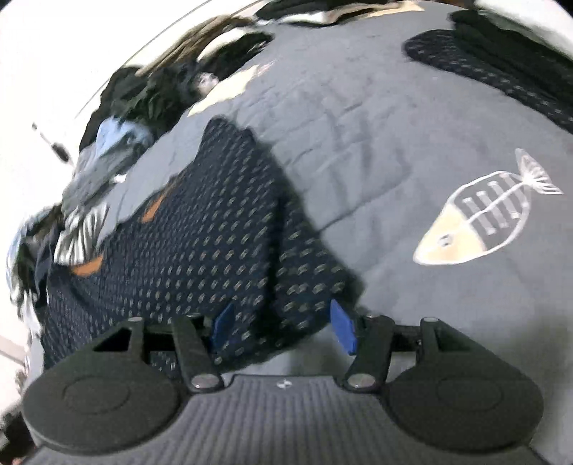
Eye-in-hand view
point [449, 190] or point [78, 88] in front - Point [449, 190].
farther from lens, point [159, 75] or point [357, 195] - Point [159, 75].
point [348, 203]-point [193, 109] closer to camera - Point [348, 203].
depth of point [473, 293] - 13 cm.
